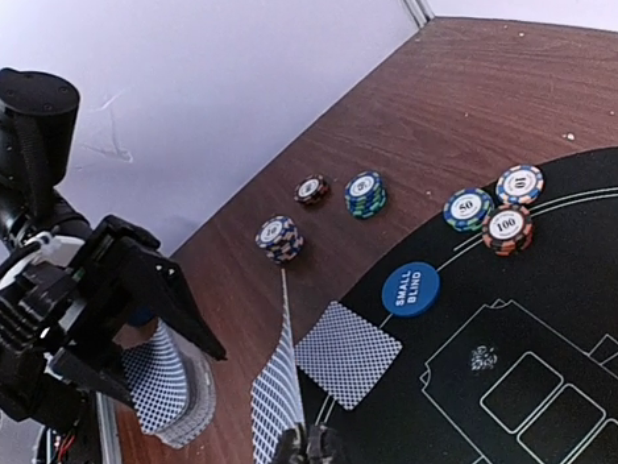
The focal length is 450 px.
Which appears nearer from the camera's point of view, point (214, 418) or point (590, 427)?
point (590, 427)

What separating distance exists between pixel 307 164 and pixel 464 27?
0.30 metres

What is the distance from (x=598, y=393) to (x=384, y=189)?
0.937 feet

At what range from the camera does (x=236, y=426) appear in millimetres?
352

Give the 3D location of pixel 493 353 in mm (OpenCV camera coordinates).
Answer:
(120, 80, 268)

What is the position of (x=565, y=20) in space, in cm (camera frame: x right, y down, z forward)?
(31.5, -25.3, 44.0)

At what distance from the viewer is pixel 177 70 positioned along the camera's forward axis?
0.58 metres

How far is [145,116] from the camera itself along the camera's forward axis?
1.919ft

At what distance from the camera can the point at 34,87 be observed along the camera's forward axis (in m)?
0.23

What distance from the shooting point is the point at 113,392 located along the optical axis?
0.774 ft

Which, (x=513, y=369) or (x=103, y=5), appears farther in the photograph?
(x=103, y=5)

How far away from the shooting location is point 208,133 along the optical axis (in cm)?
63.4

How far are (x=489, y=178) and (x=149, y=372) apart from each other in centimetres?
30.9

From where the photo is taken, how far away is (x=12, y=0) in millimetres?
436

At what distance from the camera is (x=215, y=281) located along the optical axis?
51.0cm

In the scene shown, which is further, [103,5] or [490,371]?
[103,5]

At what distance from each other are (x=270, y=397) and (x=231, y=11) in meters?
0.57

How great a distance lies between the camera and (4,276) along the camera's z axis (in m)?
0.16

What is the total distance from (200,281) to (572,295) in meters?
0.41

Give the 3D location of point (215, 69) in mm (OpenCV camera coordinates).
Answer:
(-133, -231, 599)

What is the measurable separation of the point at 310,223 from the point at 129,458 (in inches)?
12.37

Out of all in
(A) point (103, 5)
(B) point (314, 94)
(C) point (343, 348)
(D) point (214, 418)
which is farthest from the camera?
(B) point (314, 94)

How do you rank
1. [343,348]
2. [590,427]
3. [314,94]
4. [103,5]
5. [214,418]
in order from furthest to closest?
[314,94]
[103,5]
[214,418]
[343,348]
[590,427]
